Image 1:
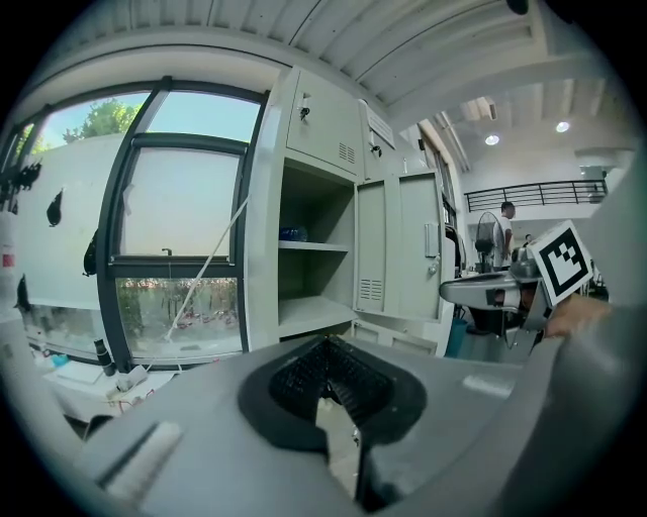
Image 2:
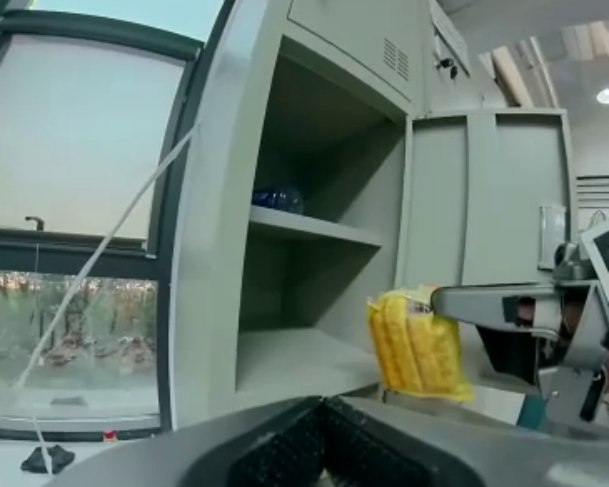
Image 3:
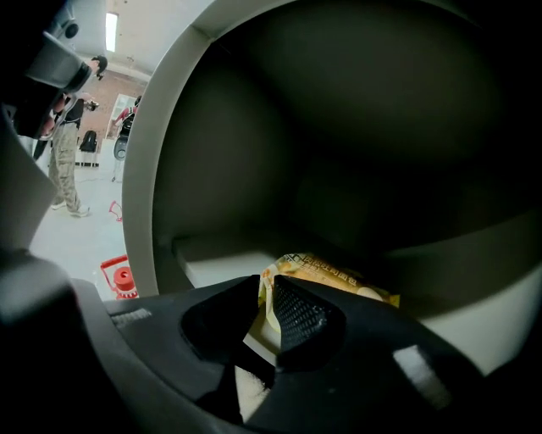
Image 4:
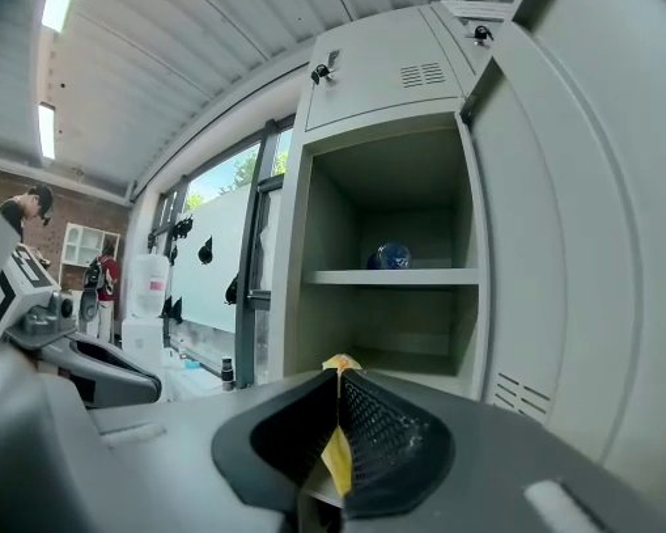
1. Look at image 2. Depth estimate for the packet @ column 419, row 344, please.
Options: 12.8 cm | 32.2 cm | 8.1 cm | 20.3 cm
20.3 cm
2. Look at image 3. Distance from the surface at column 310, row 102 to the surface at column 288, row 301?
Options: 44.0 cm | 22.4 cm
22.4 cm
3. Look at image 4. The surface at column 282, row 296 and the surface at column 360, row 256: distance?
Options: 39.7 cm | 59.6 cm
39.7 cm
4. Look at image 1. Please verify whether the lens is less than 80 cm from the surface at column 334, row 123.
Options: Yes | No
Yes
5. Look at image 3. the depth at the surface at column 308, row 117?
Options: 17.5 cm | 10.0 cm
17.5 cm
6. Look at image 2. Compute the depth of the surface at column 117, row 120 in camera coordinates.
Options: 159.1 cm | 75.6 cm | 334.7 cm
75.6 cm
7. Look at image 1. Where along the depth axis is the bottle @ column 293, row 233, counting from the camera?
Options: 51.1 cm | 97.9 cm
51.1 cm
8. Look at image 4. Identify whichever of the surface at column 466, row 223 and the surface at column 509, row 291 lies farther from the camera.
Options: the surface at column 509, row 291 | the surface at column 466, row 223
the surface at column 466, row 223
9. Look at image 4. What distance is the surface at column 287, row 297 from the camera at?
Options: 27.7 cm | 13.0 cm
27.7 cm
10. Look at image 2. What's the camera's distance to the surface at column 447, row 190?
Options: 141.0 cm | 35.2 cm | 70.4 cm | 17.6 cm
35.2 cm
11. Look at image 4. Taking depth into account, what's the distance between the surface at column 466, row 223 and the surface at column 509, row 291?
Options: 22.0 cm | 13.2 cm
22.0 cm
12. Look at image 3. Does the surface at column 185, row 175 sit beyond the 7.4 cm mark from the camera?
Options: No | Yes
Yes
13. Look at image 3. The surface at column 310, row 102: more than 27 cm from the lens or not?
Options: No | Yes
No
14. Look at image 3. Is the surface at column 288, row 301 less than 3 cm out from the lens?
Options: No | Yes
No
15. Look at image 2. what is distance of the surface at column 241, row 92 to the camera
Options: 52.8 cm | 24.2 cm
24.2 cm
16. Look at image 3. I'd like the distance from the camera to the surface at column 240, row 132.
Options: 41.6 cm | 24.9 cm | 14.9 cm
14.9 cm
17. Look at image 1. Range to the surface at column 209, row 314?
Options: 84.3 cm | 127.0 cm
84.3 cm
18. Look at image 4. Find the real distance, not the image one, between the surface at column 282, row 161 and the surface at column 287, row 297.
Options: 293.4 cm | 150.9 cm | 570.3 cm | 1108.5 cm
150.9 cm
